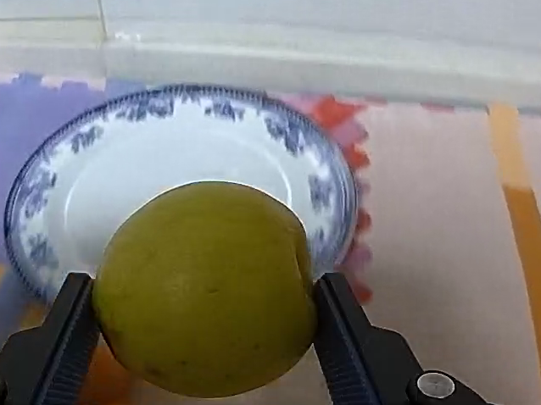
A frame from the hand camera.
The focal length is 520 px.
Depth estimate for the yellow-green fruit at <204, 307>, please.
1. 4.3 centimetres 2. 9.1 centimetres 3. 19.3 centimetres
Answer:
2.
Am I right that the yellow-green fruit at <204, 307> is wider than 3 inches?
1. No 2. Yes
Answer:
1.
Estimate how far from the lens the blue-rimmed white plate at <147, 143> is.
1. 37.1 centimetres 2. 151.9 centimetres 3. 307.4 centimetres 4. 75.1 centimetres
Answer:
1.
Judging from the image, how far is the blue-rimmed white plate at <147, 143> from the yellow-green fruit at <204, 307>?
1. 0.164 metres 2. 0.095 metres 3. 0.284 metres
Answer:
3.
